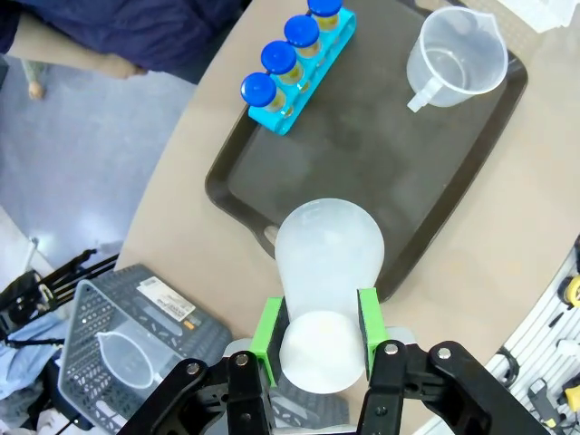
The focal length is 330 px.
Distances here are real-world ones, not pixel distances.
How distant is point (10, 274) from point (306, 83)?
270.1cm

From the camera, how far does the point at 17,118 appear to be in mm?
1582

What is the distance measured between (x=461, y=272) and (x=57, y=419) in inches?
124.00

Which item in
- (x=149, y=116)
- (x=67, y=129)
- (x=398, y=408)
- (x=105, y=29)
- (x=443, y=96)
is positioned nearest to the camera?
(x=398, y=408)

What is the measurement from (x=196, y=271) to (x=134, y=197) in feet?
3.96

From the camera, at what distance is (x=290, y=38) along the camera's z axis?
0.934 ft

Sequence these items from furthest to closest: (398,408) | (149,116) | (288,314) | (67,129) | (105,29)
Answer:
(67,129) > (149,116) > (105,29) > (288,314) > (398,408)

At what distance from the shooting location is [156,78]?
1.36 meters

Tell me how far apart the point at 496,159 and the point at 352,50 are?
0.24 m

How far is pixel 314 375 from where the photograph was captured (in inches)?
4.77

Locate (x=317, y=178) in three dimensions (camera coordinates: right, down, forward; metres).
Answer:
(0.032, -0.057, 0.419)

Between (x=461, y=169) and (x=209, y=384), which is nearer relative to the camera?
(x=209, y=384)

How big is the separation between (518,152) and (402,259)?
0.730 feet

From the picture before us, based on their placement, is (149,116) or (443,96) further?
(149,116)

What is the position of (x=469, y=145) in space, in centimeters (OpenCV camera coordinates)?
(22.9, -10.0, 37.6)

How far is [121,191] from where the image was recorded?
1.50 metres

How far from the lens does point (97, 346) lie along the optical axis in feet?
1.73

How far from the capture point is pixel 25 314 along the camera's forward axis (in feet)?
3.11

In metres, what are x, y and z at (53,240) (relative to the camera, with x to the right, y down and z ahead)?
(-1.482, 0.111, 1.668)

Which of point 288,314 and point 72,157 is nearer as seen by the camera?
point 288,314

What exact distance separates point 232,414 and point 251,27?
453 mm

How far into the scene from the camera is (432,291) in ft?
1.39

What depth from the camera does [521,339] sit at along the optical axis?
21.35 inches
